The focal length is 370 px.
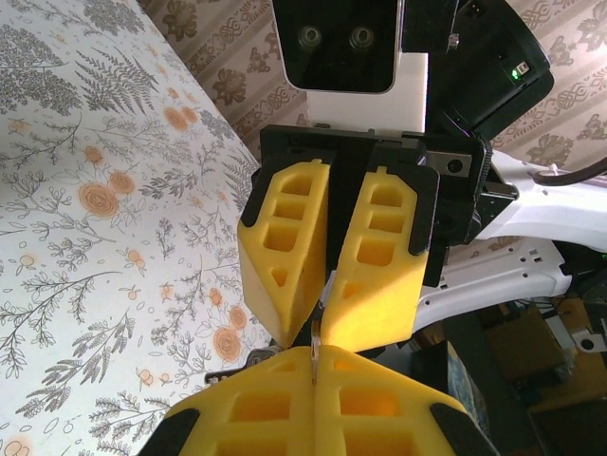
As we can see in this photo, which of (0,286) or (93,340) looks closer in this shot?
(0,286)

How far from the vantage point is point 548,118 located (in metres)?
0.619

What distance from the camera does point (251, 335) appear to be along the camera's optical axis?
45.4 centimetres

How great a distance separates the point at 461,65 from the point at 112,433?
1.122 feet

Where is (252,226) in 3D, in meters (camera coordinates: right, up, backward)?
(-0.018, 0.001, -0.122)

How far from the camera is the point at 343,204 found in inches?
6.40

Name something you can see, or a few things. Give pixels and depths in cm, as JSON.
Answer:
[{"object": "key", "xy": [313, 353], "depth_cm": 8.4}]

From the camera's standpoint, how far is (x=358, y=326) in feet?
0.340

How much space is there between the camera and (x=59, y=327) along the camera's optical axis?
0.282 metres

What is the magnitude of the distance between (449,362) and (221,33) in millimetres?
776

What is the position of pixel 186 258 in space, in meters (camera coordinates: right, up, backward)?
(-0.139, -0.035, -0.426)

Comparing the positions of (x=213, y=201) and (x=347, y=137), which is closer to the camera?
(x=347, y=137)

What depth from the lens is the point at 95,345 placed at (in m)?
0.298

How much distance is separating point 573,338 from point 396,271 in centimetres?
91.8

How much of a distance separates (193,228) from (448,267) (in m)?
0.313

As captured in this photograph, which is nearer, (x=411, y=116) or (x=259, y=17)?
(x=411, y=116)

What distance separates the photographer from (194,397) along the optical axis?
67 millimetres

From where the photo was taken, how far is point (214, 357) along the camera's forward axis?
391 millimetres
